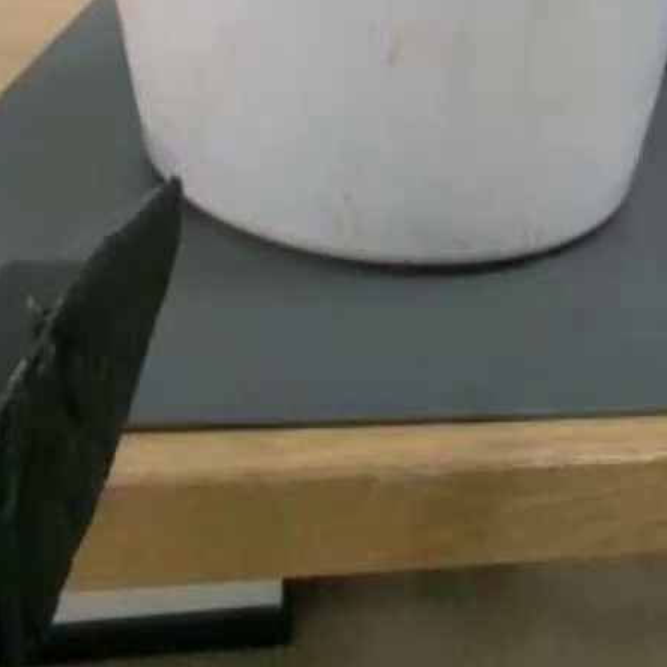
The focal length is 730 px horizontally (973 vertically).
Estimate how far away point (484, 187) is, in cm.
21.9
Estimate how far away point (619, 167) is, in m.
0.246
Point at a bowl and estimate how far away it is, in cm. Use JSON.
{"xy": [391, 14], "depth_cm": 19.0}
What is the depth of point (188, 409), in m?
0.169
